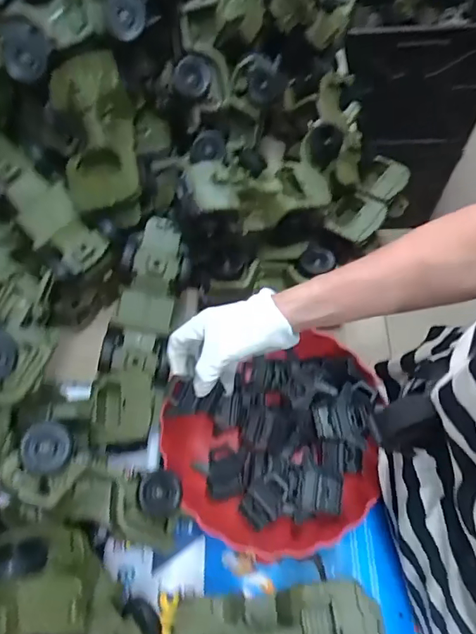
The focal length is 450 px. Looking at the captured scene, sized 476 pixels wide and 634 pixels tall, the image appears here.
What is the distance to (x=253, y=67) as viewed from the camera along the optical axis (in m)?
0.568

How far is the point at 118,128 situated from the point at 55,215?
0.401 feet

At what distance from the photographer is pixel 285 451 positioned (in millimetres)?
479

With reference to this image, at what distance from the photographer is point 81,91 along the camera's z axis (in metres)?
0.477

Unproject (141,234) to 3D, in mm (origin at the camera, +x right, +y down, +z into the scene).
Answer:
(-117, -100, 542)

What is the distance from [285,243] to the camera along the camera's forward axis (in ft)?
1.879

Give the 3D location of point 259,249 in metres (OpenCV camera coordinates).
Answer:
(0.027, -0.086, 0.567)

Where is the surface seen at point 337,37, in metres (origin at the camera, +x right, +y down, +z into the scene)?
(0.158, -0.447, 0.713)

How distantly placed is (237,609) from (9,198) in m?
0.471

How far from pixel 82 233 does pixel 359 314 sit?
30.9cm

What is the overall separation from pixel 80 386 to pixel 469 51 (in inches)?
42.99

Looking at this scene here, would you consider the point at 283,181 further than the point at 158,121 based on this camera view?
No

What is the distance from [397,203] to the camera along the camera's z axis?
2.048 ft

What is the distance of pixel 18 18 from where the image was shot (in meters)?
0.439

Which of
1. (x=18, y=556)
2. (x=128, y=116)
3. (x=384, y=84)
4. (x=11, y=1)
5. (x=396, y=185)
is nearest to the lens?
(x=18, y=556)

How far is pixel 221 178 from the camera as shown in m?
0.492

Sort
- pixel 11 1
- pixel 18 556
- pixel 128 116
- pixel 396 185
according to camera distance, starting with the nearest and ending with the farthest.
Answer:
pixel 18 556 < pixel 11 1 < pixel 128 116 < pixel 396 185

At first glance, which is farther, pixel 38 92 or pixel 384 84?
pixel 384 84

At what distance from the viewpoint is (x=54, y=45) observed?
47.2 cm

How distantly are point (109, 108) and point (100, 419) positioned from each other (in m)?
0.343

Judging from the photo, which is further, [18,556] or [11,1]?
[11,1]

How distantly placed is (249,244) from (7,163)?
0.923ft

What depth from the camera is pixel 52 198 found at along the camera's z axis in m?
0.505
